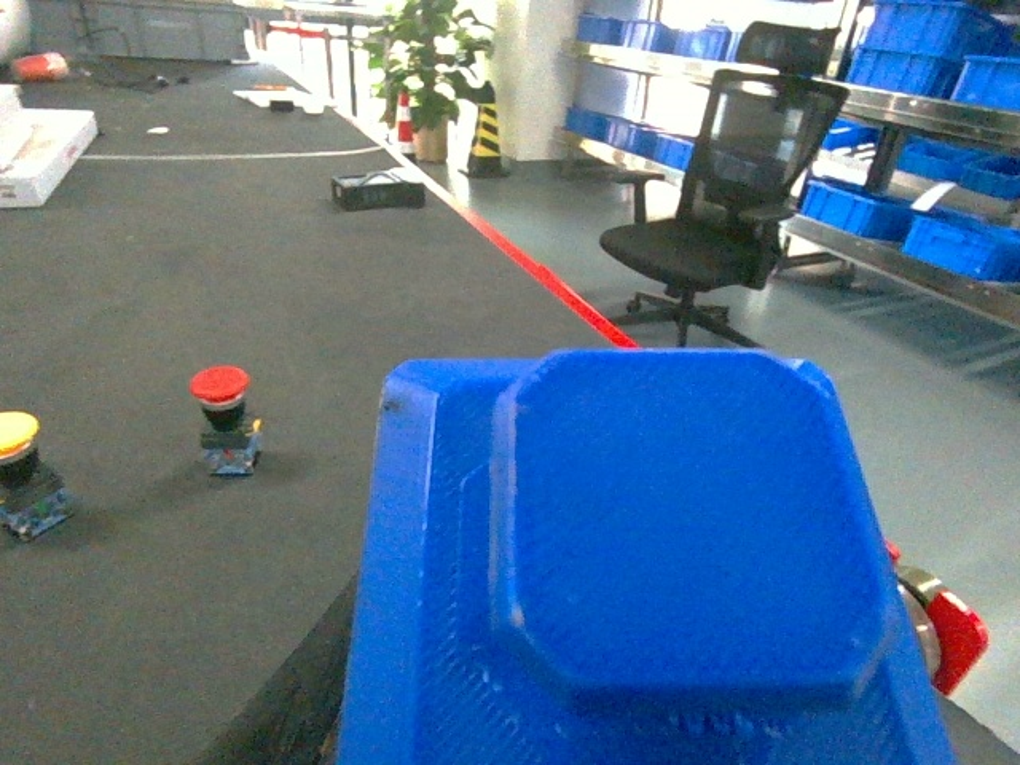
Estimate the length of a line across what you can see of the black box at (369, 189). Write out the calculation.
Actual span ≈ 15.4 cm
Edges: (332, 191), (424, 187)
Apparent span = √((424 − 332)² + (191 − 187)²) = 92 px
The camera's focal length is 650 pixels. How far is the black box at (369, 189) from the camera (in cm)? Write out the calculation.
Depth = focal length × actual span ÷ apparent span = 650 × 15.4 ÷ 92 = 108.8 cm
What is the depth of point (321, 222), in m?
1.02
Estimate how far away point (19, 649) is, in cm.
35.6
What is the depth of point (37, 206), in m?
0.98
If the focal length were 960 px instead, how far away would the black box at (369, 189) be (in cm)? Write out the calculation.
Depth = focal length × actual span ÷ apparent span = 960 × 15.4 ÷ 92 = 160.7 cm
